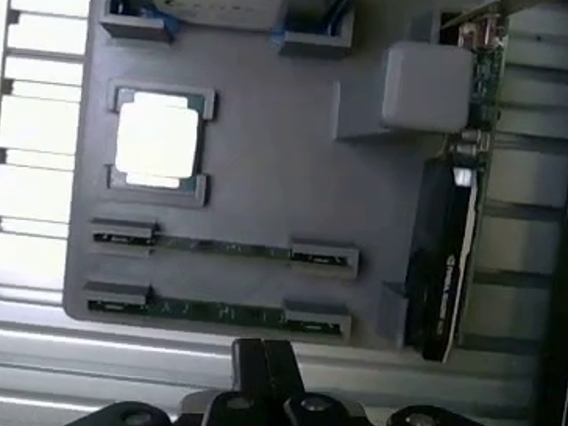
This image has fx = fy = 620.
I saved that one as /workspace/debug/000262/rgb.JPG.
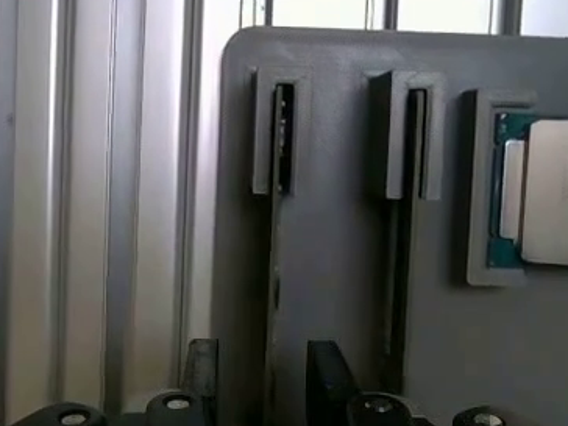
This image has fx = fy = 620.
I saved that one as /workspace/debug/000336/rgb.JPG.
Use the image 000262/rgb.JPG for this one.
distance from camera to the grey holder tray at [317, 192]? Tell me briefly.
13.6 inches.
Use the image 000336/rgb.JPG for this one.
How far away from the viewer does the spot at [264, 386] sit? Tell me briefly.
Roughly 7.4 inches from the viewpoint.
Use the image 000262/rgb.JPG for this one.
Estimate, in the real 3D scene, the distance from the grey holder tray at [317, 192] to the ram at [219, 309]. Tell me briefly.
Around 3.4 inches, point to point.
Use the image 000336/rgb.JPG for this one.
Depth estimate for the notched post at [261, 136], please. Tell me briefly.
That's 6.6 inches.
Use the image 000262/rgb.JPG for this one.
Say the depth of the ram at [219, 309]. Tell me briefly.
Approximately 13.6 inches.
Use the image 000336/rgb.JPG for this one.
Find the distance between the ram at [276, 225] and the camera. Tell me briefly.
The depth is 6.4 inches.
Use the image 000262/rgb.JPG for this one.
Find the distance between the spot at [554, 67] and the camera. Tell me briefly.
I'd say 14.3 inches.
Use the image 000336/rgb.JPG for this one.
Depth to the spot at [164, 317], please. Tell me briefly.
Around 7.8 inches.
